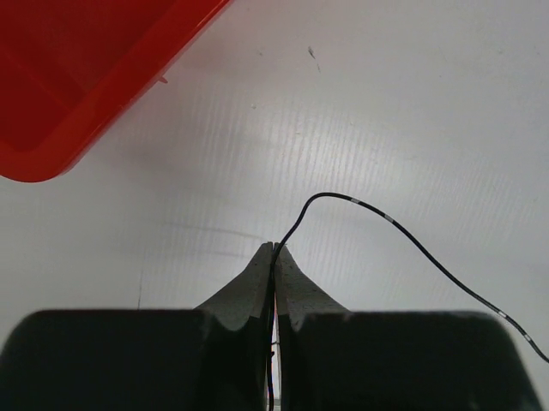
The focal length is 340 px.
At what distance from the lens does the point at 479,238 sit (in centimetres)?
26.9

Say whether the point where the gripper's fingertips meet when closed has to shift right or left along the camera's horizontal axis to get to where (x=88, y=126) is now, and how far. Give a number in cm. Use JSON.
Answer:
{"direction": "left", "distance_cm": 7.9}

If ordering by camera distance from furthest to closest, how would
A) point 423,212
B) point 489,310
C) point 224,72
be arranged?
point 489,310, point 423,212, point 224,72

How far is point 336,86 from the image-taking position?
22.5cm

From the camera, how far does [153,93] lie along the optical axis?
21.2cm

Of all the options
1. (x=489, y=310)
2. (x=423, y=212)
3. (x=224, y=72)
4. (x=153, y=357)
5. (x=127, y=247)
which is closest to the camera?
(x=153, y=357)

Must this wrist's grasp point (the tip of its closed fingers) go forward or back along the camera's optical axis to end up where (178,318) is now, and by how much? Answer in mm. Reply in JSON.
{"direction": "back", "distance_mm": 117}

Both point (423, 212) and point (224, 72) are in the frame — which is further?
point (423, 212)

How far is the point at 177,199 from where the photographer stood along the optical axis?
23.1cm

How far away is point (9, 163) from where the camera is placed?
14.3cm

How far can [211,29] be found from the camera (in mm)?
207

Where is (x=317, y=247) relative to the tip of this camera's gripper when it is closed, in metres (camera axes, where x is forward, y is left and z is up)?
(0.104, -0.032, -0.011)

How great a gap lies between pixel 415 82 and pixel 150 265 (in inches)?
8.93

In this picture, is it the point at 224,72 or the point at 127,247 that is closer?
the point at 224,72

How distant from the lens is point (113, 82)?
0.459 feet

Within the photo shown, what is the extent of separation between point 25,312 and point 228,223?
0.160 m

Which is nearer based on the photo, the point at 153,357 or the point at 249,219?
the point at 153,357

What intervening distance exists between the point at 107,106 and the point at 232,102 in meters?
0.092

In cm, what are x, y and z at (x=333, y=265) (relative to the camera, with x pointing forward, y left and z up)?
(25.9, -4.3, -4.2)

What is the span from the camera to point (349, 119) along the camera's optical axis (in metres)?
0.232

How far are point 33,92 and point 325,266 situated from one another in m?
0.218

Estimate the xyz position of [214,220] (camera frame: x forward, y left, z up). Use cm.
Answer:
(23.8, 4.4, -0.7)

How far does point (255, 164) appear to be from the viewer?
0.759ft

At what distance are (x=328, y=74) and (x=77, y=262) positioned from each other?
8.52 inches

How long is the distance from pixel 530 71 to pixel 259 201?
216mm

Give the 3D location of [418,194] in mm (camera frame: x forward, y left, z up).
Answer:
(252, -106, 12)

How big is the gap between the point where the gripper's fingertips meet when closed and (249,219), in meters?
0.094
